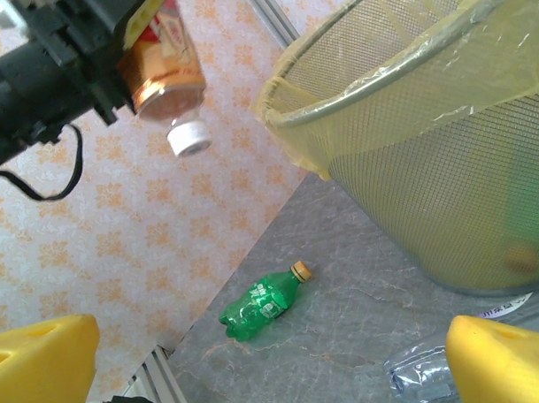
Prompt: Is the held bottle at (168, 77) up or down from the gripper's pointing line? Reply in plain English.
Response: Go up.

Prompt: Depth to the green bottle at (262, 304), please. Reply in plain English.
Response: Somewhere near 52.3 centimeters.

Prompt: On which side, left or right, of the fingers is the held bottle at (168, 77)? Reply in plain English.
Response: Left!

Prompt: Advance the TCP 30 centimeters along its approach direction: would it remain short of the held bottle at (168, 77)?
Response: Nope.

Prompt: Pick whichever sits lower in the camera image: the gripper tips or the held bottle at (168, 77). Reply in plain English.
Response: The gripper tips are lower in the camera image.

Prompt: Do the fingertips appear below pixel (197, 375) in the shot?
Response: Nope.

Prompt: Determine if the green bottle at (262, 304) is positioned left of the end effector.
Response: Yep.

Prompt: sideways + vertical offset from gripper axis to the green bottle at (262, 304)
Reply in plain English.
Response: You'd move 1.6 centimeters left and 29.5 centimeters down.

